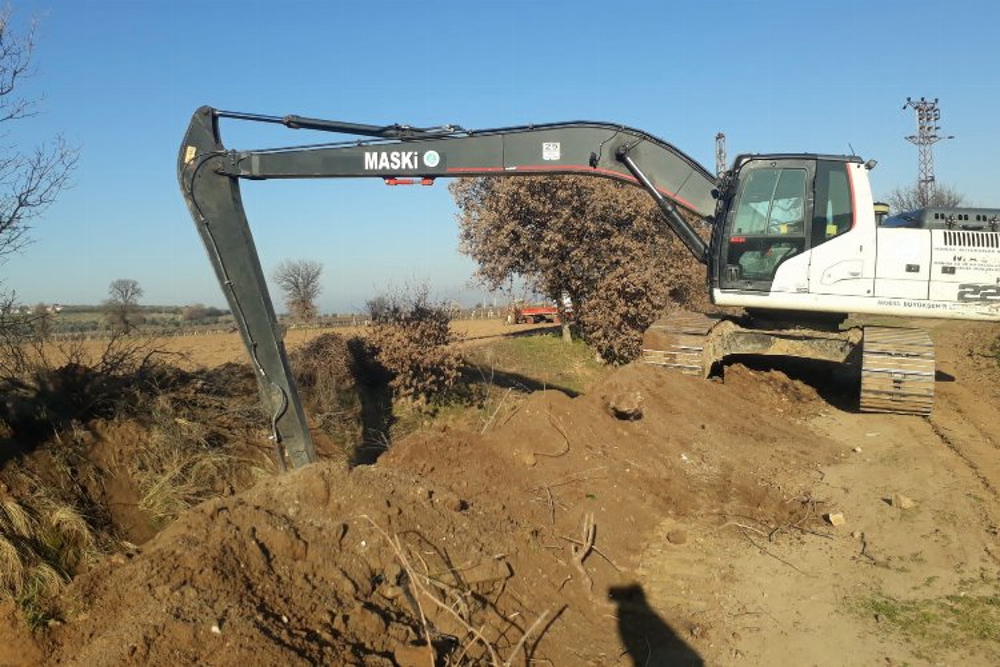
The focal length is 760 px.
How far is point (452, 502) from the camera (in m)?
6.127
